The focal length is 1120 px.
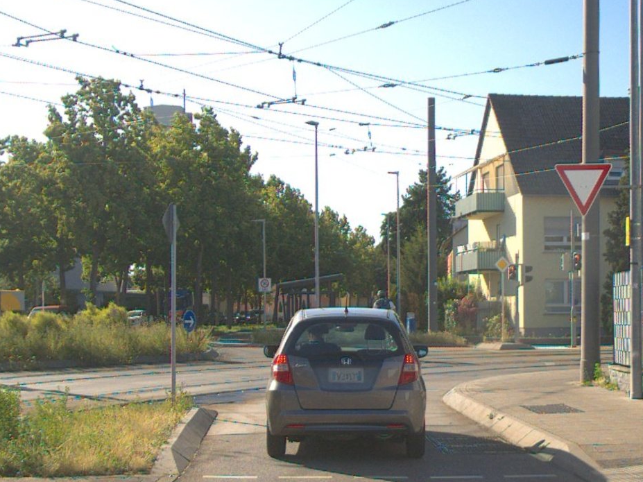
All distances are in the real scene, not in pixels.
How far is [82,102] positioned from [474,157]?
21112 mm

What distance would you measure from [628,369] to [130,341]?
51.7ft

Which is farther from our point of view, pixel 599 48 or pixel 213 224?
pixel 213 224

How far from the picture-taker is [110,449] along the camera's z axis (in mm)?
11078

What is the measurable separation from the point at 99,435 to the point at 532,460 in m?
4.44

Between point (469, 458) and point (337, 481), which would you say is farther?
point (469, 458)

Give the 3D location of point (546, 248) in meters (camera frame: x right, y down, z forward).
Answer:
(10.53, 0.33, 52.04)

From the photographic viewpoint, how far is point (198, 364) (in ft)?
95.5

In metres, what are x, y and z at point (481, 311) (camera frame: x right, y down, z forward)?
(7.86, 3.30, 54.45)

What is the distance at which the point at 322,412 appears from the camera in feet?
35.8

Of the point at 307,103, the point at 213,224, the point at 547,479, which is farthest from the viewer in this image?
the point at 213,224

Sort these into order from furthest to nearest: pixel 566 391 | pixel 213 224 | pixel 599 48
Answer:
pixel 213 224
pixel 599 48
pixel 566 391

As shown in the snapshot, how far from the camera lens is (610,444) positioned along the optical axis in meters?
11.3

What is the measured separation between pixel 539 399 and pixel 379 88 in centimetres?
814

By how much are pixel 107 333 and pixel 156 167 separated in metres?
38.1

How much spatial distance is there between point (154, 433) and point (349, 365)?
2.77 metres

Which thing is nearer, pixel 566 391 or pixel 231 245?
pixel 566 391

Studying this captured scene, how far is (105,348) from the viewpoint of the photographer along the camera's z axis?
28396 mm

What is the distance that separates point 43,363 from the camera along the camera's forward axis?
26.9 m

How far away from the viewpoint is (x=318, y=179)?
152 feet

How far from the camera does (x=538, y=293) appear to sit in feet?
169

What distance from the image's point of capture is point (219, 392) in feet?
67.8

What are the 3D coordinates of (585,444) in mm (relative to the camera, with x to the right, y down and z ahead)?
(2738, 2006, 11399)
